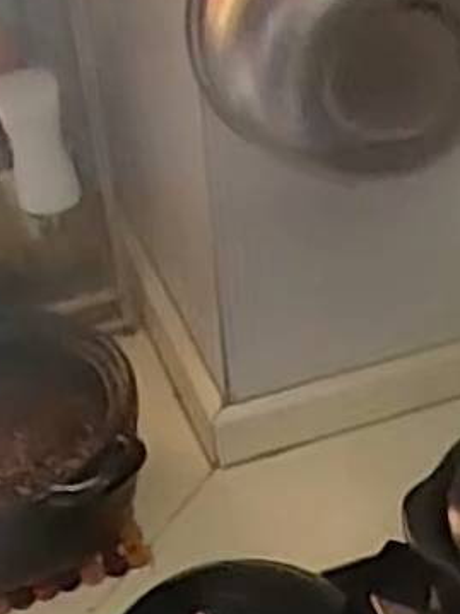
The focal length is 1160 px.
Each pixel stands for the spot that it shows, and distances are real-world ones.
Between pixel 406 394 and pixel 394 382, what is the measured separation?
0.015m

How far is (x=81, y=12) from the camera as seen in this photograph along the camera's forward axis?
85.9 cm

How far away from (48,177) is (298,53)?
382 millimetres

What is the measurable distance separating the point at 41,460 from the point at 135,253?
0.214 m

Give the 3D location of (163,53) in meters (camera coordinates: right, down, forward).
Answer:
(-0.050, -0.192, 0.921)

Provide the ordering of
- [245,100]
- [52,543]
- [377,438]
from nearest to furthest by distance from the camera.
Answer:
1. [245,100]
2. [52,543]
3. [377,438]

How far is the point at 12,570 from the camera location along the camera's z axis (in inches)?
30.04

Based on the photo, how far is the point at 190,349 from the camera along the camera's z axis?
0.877 m

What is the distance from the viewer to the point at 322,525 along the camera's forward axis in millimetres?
906

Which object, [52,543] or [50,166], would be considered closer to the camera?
[52,543]

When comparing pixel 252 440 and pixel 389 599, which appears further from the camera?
pixel 252 440

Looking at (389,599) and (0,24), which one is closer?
(389,599)

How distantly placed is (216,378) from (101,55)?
0.251 m

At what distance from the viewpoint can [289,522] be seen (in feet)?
2.958

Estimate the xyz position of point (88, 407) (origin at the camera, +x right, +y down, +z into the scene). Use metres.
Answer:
(-0.105, 0.076, 0.869)

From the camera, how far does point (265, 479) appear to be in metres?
0.894

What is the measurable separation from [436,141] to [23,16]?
0.372m

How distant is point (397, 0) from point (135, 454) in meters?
0.327

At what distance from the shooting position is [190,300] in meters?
0.981

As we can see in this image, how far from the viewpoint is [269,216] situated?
0.732 metres

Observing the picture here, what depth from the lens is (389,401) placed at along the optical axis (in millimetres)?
910

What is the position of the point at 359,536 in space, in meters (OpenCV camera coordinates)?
(0.103, 0.182, 0.908)

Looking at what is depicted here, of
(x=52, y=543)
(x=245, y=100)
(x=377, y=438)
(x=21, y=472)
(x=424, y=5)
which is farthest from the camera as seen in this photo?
(x=377, y=438)
